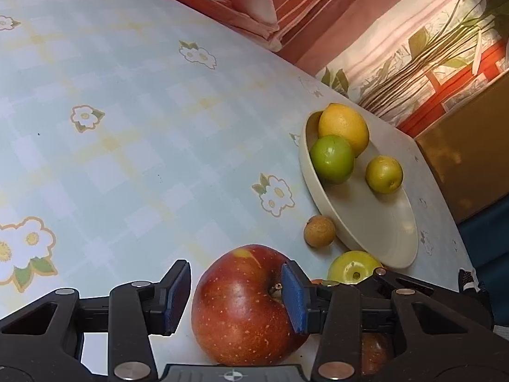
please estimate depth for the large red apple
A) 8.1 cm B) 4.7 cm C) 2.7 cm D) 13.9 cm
D
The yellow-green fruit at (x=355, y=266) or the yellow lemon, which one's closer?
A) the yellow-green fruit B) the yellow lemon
A
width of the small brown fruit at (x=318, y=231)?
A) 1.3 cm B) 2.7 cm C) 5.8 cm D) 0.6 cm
B
